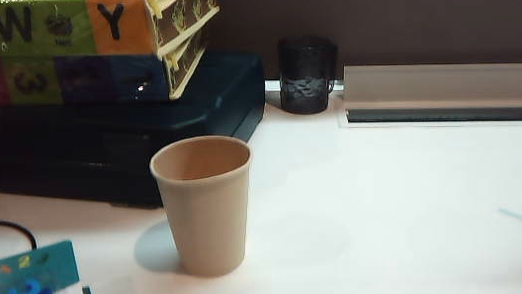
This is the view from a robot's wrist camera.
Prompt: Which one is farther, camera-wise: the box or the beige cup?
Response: box

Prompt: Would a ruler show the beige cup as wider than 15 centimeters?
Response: No

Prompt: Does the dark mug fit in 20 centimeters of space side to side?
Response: Yes

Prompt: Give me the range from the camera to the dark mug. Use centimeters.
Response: 64.1

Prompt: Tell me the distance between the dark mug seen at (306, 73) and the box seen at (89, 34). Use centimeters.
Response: 31.1

